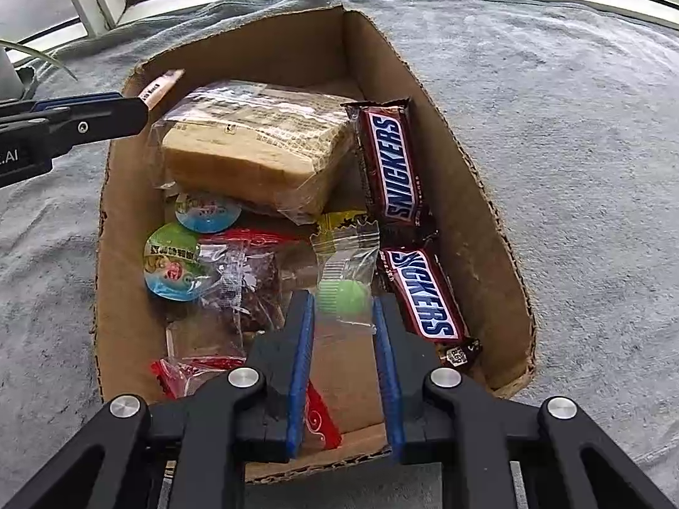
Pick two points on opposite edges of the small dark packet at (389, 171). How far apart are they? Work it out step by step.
Real span ≈ 2.8 cm
Edges: (362, 177), (417, 166)
Span in the image = √((417 - 362)² + (177 - 166)²) = 56 px
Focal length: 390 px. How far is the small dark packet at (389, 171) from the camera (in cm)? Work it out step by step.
Depth = focal length · real span / span in the image = 390 · 2.8 / 56 = 19.5 cm
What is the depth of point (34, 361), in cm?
18.3
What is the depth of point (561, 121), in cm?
25.7
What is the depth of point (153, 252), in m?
0.19
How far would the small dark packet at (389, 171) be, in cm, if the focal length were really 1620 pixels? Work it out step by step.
Depth = focal length · real span / span in the image = 1620 · 2.8 / 56 = 81.0 cm
